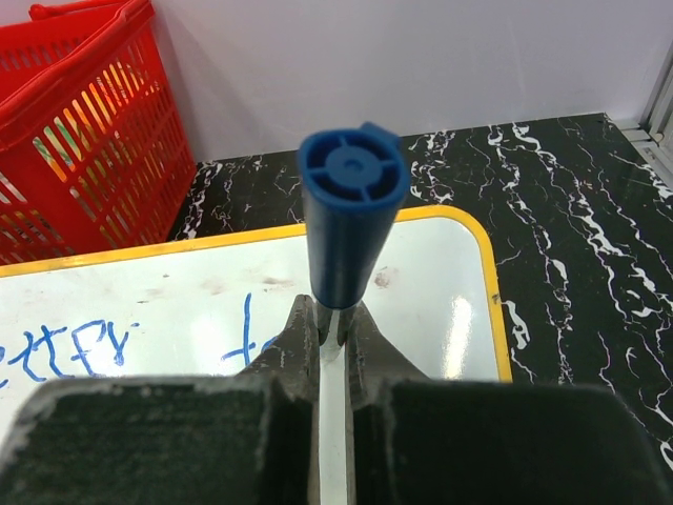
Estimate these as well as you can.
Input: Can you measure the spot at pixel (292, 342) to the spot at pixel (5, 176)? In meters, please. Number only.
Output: 0.333
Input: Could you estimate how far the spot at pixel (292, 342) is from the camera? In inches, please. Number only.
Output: 4.0
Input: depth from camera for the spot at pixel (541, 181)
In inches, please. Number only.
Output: 19.7
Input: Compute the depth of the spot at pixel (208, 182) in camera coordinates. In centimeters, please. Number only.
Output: 62.0
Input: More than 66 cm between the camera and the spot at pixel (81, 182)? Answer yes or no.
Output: No
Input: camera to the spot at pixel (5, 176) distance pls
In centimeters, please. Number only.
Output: 31.1
